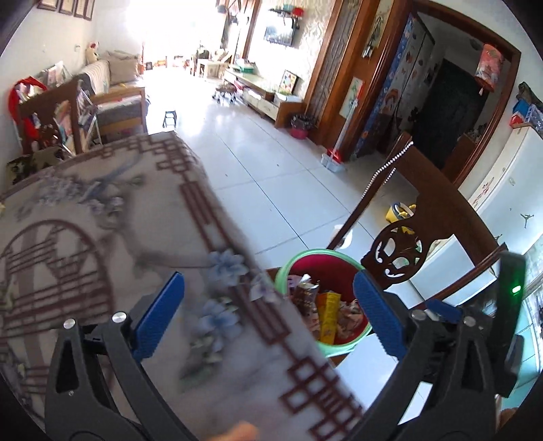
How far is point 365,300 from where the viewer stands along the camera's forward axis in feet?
0.301

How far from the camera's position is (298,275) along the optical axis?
500 millimetres

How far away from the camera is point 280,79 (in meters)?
2.647

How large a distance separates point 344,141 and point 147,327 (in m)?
2.231

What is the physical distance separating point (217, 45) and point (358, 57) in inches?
144.71

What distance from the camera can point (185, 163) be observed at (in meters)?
0.465

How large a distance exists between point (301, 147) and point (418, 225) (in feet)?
6.417

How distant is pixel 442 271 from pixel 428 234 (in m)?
1.088

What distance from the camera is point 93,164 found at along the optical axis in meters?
0.395

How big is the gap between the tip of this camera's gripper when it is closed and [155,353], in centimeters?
22.4

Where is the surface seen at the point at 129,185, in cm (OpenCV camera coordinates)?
(-30.6, -6.1, 37.9)

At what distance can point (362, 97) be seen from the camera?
171.9cm

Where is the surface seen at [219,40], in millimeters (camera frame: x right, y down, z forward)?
(-1154, -3970, 3457)

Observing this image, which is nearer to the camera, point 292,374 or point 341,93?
point 292,374

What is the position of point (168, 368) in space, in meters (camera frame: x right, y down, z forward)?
(-0.131, 0.201, 0.190)

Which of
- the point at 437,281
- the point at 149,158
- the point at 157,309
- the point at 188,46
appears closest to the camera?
the point at 157,309

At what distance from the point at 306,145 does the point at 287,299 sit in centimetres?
223.8

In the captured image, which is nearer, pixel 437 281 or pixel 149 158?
pixel 149 158

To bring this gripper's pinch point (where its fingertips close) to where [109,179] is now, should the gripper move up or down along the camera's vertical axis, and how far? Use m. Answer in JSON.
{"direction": "up", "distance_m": 0.113}

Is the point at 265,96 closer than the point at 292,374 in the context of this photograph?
No

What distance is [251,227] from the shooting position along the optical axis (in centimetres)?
134.2

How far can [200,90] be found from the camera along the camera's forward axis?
3.114 metres

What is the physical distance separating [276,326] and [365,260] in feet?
1.425

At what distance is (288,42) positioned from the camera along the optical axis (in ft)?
7.152

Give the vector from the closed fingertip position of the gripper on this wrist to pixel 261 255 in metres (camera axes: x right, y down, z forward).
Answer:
(-0.052, 0.217, 1.083)

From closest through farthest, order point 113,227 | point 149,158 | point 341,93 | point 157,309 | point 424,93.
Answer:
1. point 157,309
2. point 113,227
3. point 149,158
4. point 341,93
5. point 424,93

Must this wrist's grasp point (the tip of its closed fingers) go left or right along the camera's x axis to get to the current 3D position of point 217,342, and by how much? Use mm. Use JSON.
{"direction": "left", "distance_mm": 71}
